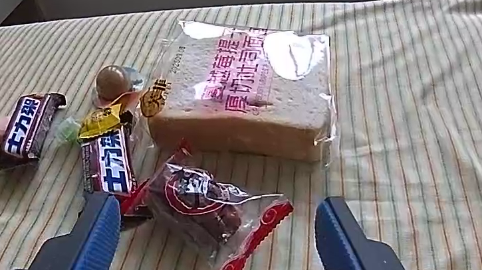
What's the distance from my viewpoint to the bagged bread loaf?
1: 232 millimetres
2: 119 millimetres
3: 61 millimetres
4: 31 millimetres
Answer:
1
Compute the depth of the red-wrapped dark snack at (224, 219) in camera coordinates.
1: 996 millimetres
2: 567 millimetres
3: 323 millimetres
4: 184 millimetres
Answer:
4
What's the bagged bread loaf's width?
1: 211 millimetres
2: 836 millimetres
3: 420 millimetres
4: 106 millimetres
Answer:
4
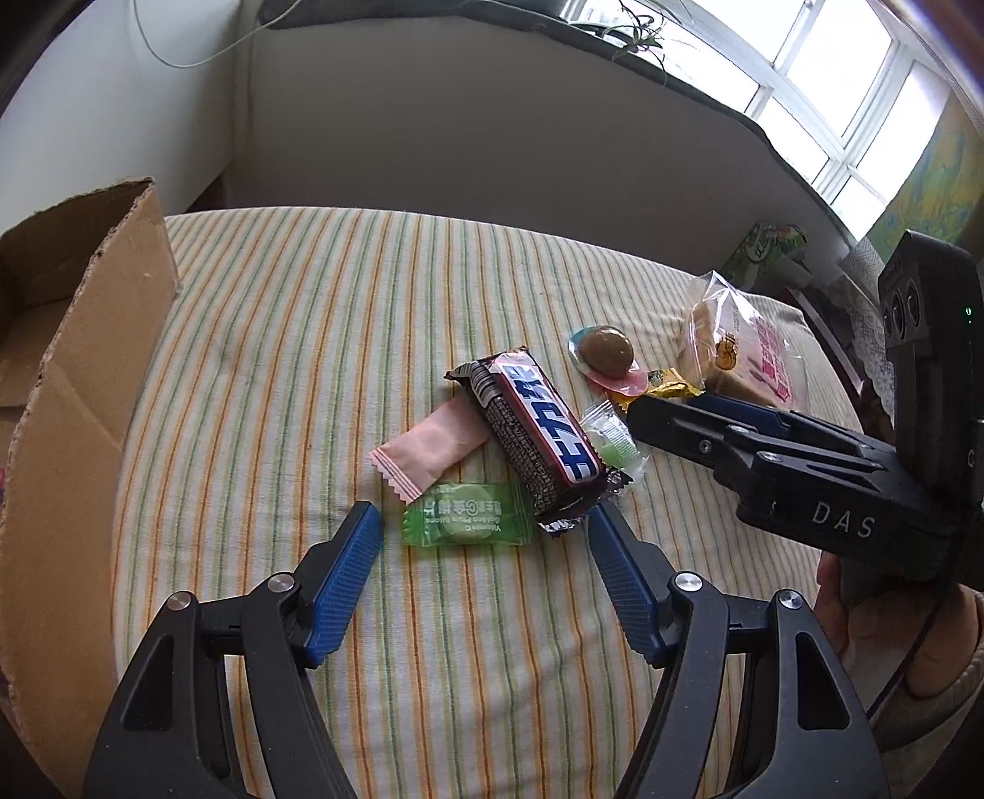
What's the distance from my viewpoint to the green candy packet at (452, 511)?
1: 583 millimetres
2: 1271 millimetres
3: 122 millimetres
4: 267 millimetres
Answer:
3
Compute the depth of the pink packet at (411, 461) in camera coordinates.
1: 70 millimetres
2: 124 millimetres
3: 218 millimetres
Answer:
2
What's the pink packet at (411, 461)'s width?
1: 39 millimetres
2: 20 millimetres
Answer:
2
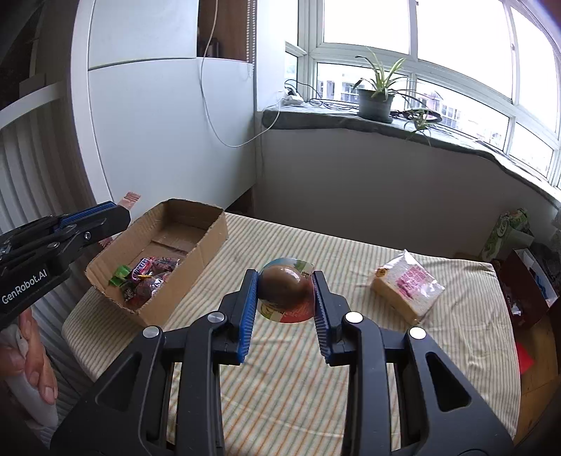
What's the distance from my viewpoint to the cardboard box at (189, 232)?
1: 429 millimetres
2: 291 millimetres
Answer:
1
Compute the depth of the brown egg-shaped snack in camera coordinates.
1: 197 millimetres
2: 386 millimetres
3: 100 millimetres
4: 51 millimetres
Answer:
3
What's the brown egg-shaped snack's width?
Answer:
26 millimetres.
